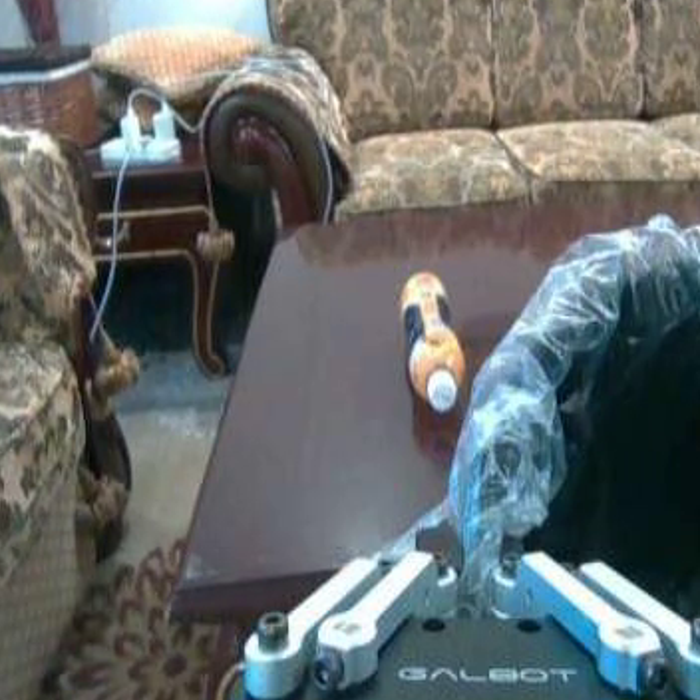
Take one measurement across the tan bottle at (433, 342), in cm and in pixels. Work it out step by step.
Real span ≈ 6.0 cm
Endpoints: (406, 346), (456, 339)
Span in pixels = √((456 − 406)² + (346 − 339)²) = 50 px
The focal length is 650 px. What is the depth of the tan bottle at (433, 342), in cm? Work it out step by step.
Distance from the camera = focal length × real span ÷ span in pixels = 650 × 6.0 ÷ 50 = 78.0 cm
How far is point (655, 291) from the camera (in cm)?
23.4
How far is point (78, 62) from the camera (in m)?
1.856
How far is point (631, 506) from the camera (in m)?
0.267
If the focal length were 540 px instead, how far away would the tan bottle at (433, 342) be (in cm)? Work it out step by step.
Distance from the camera = focal length × real span ÷ span in pixels = 540 × 6.0 ÷ 50 = 64.8 cm
